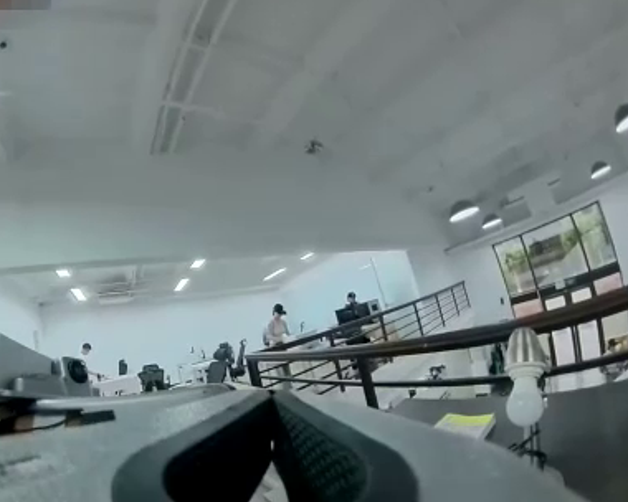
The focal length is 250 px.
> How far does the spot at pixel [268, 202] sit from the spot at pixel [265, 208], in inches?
4 inches.
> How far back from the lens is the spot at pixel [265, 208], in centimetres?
319 centimetres.
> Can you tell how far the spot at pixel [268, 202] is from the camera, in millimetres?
3238 millimetres.
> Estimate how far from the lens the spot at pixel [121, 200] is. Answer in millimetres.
2098 millimetres.
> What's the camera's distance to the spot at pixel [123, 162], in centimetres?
215 centimetres.
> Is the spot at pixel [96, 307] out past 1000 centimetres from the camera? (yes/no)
No.
